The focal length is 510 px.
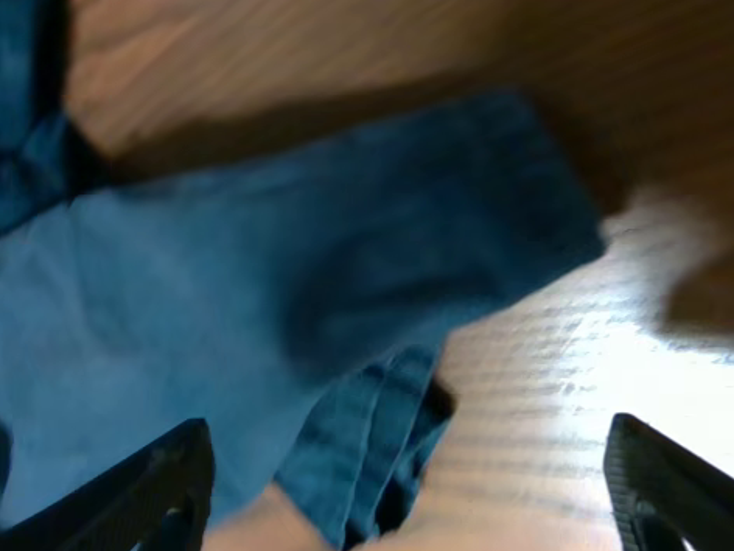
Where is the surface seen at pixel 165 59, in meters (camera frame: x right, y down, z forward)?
(-0.066, -0.071, 0.171)

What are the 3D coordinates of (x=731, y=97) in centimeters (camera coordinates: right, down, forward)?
(6.5, -3.2, 8.5)

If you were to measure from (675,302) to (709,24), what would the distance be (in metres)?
0.05

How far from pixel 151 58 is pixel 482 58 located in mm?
121

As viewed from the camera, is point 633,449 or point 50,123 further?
point 50,123

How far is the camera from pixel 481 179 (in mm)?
111

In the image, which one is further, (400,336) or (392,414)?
(392,414)

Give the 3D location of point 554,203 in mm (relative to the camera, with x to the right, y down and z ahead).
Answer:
(40, -15, 105)

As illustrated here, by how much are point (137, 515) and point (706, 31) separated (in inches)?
4.79

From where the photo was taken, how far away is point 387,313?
0.12m

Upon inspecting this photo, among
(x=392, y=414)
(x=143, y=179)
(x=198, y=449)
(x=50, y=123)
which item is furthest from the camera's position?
(x=50, y=123)

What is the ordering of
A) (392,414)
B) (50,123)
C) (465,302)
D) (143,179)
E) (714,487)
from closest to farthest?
(714,487)
(465,302)
(392,414)
(143,179)
(50,123)

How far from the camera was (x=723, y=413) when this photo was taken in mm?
101

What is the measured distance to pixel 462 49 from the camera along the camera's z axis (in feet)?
0.36

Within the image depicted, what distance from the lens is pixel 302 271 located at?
0.14 m

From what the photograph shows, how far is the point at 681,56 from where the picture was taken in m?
0.09

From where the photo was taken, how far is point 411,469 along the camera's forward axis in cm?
15.6

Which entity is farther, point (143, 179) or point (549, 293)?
point (143, 179)

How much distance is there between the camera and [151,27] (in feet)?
0.56

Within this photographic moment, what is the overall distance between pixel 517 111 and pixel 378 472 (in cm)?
11.3

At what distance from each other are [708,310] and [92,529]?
11.1 cm

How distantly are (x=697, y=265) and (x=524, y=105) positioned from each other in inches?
1.89

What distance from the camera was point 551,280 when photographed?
0.11m
